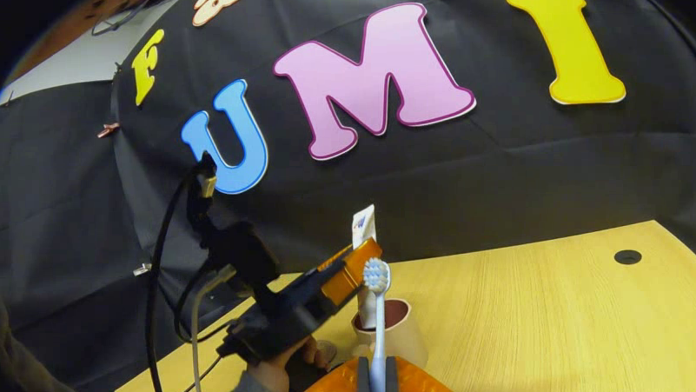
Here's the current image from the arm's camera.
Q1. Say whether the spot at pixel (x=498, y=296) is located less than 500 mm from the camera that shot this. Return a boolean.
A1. True

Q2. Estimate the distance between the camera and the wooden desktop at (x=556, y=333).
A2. 230 mm

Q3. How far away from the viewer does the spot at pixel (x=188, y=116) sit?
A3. 730 mm

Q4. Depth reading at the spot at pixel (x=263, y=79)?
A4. 596 mm

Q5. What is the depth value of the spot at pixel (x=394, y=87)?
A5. 495 mm

